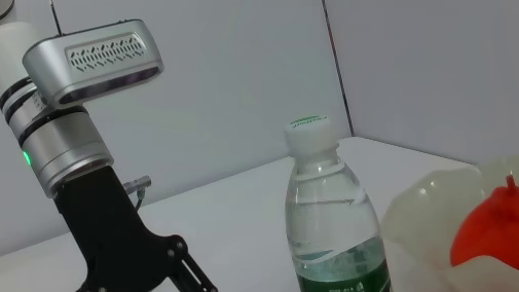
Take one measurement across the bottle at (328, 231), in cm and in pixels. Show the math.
Actual size ≈ 5.9 cm
Endpoints: (288, 241), (377, 220)
Apparent size = √((377 − 288)² + (241 − 220)²) = 91 px
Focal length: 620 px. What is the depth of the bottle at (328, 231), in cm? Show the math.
Depth = focal length × actual size / apparent size = 620 × 5.9 / 91 = 40.2 cm
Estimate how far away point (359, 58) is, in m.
0.931
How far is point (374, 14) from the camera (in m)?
0.864
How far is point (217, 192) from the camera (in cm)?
88.5
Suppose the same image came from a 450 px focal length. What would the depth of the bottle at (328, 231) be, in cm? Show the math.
Depth = focal length × actual size / apparent size = 450 × 5.9 / 91 = 29.2 cm
